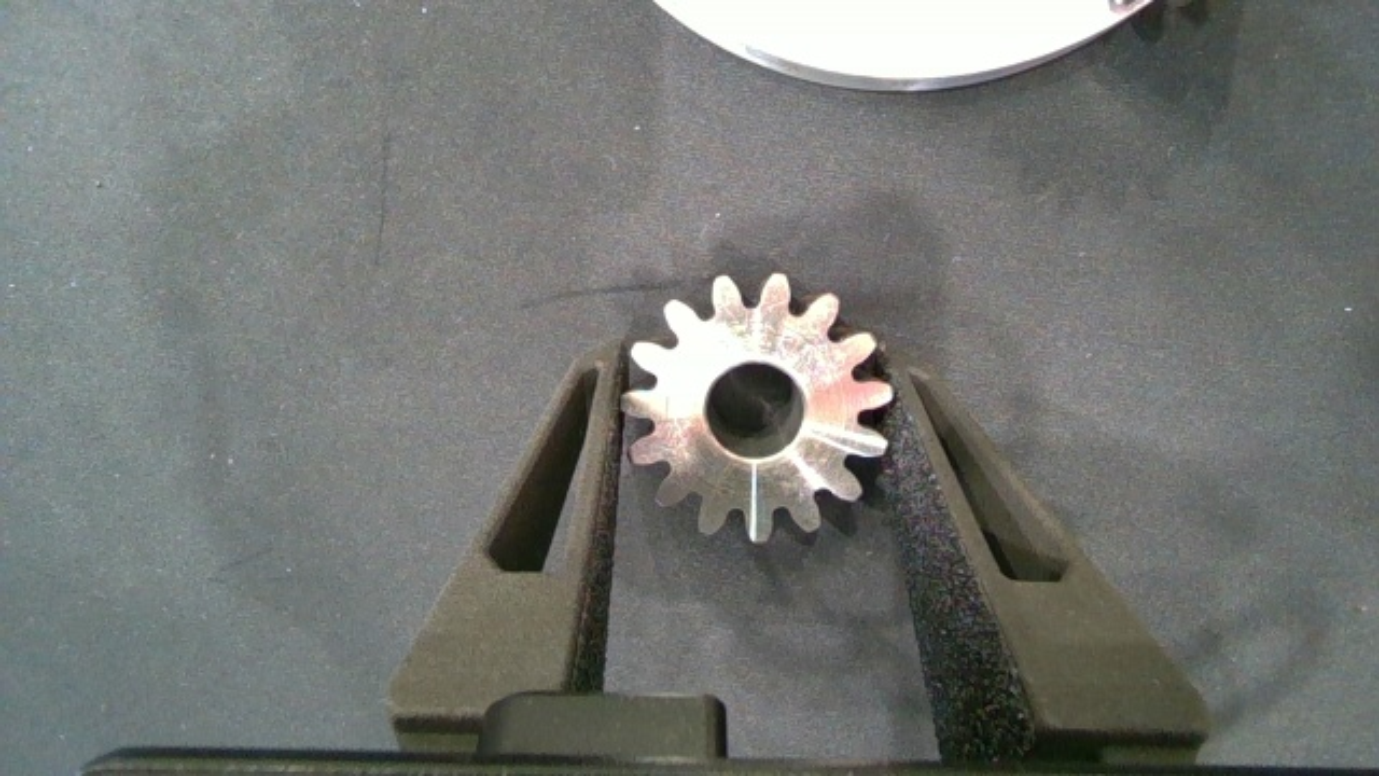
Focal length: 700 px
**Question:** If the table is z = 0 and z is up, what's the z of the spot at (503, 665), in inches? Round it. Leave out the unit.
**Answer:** 3

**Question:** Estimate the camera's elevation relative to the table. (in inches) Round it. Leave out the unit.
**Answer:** 5

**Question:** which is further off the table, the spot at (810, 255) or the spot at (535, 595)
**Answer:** spot at (535, 595)

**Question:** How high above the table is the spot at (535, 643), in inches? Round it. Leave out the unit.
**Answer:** 3

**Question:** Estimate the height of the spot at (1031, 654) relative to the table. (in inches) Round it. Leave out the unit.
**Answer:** 3

